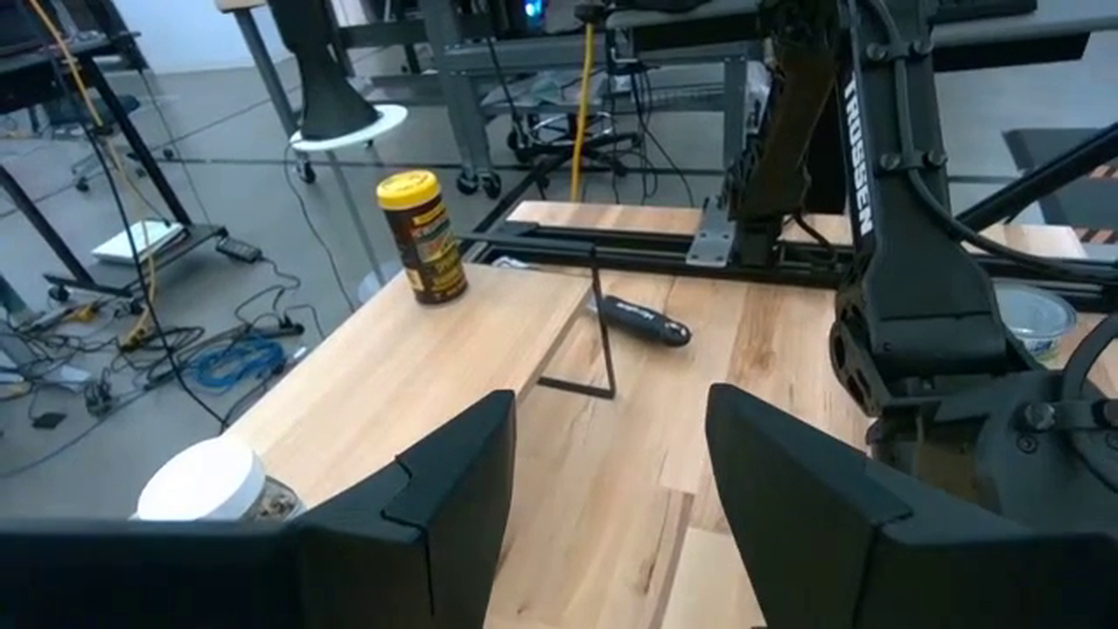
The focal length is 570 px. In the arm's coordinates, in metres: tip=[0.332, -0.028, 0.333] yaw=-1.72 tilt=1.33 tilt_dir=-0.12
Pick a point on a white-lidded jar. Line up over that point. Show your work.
White-lidded jar: pixel (212, 486)
Spot straight below the gripper: below the image
Error right in the image ≈ -0.163 m
Error up in the image ≈ 0.071 m
Image right, in the arm's axes = (cos(yaw), sin(yaw)) = (cos(-1.72), sin(-1.72)) = (-0.149, -0.989)
Image up, in the arm's axes = (-sin(yaw), cos(yaw)) = (0.989, -0.149)
Move = error right × image right + error up × image up = -0.163 × (-0.149, -0.989) + 0.071 × (0.989, -0.149) = (0.095, 0.151) m
Goal = tip + move = (0.332, -0.028) + (0.095, 0.151) = (0.427, 0.123) m
Distance to move = √(0.095² + 0.151²) = 0.178 m
Lined up already (within 0.02 m)? 0.178 ≥ 0.02, so no
